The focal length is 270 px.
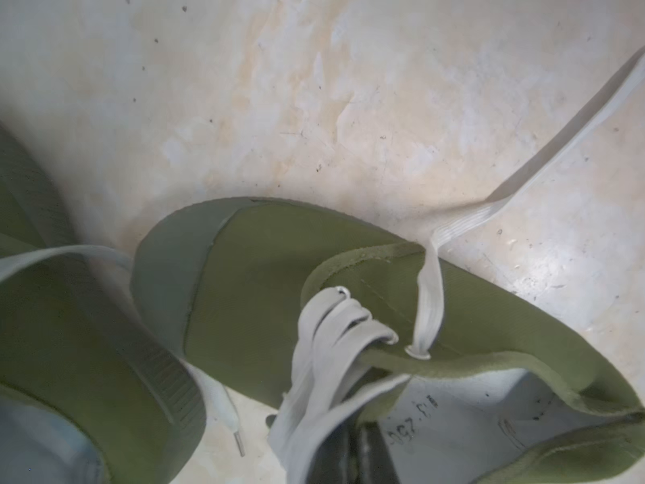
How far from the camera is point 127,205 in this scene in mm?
176

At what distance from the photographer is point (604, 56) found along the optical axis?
0.137m

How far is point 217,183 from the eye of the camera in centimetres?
16.8

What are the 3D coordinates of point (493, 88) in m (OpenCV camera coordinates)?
(0.094, -0.079, 0.145)

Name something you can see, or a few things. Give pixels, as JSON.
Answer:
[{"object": "white laces", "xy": [325, 343]}]

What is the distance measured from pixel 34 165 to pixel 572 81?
311 millimetres

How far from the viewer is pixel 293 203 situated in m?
0.148

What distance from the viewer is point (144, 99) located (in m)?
0.168

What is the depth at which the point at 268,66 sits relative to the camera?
0.158 meters

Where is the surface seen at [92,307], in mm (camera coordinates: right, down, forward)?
(-127, 35, 159)

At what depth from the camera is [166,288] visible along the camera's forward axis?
142 mm

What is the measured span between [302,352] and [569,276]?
166mm

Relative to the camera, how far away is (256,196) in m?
0.166

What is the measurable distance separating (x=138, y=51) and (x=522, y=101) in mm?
215

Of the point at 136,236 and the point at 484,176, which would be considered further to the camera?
the point at 136,236

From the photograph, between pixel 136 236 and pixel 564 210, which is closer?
pixel 564 210

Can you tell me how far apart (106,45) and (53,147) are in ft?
0.213
